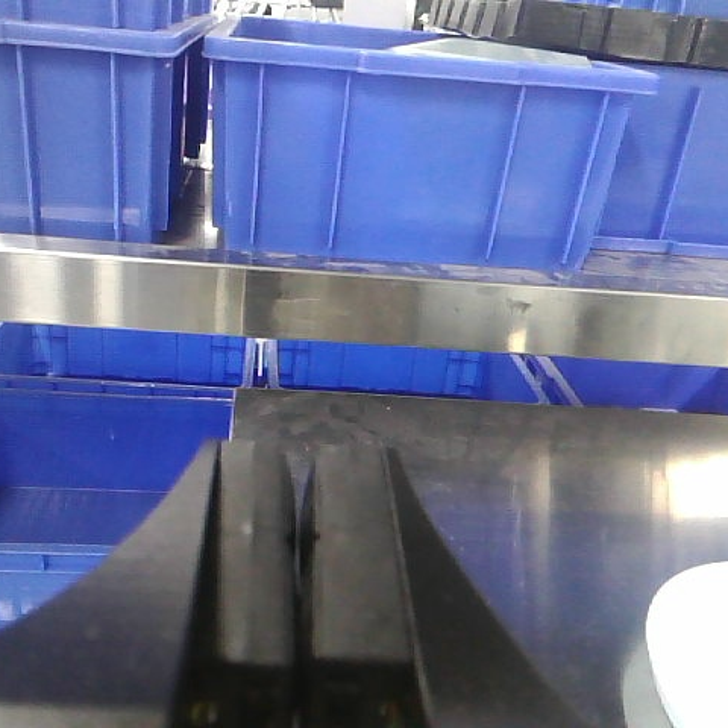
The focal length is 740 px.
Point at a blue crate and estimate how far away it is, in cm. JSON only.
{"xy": [361, 150], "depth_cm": 59.3}
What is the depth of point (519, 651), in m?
0.075
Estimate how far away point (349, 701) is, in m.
0.075
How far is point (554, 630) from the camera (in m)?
0.392
